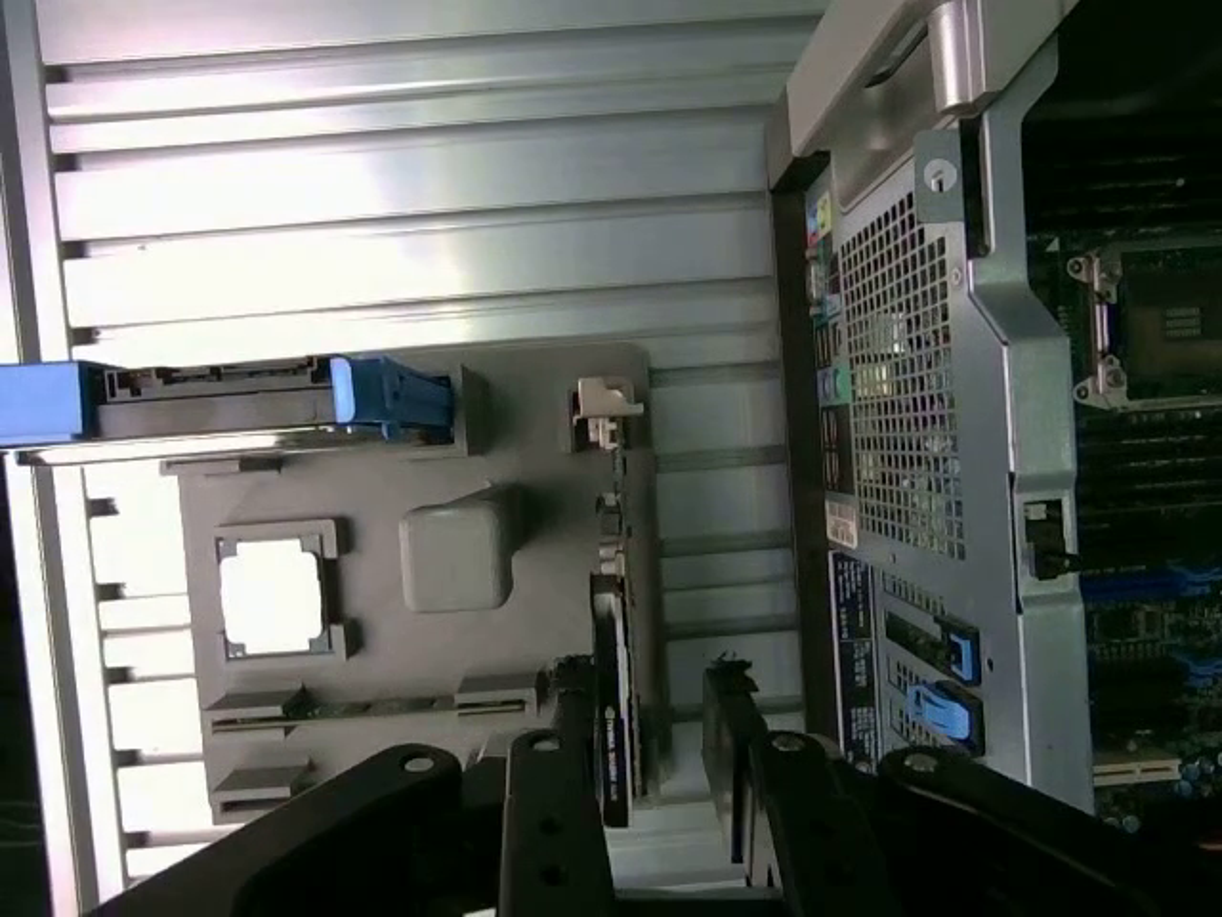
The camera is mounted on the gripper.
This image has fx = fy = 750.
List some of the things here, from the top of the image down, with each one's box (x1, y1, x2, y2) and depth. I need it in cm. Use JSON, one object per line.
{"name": "metal computer case", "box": [769, 2, 1090, 808], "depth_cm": 22.6}
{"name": "silver square processor", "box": [220, 539, 325, 655], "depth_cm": 32.7}

